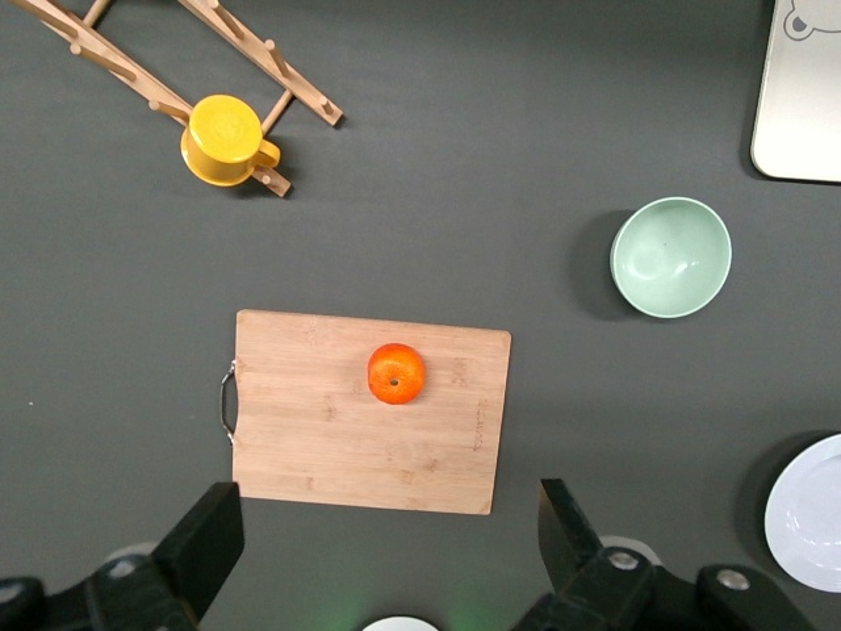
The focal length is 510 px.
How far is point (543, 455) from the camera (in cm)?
65.6
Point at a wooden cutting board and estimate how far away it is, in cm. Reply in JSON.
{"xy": [317, 439], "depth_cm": 63.8}
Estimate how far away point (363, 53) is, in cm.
58.0
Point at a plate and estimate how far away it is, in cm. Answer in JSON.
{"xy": [804, 500], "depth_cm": 66.6}
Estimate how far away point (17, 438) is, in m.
0.641
